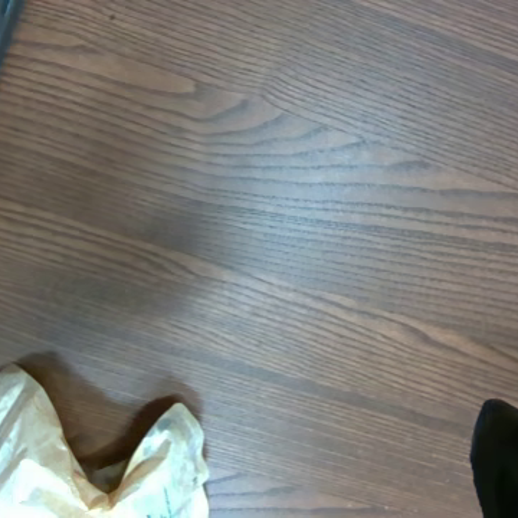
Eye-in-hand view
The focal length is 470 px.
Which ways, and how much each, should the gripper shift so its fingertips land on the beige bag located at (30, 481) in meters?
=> Left 0.127 m; down 0.197 m; forward 0.143 m.
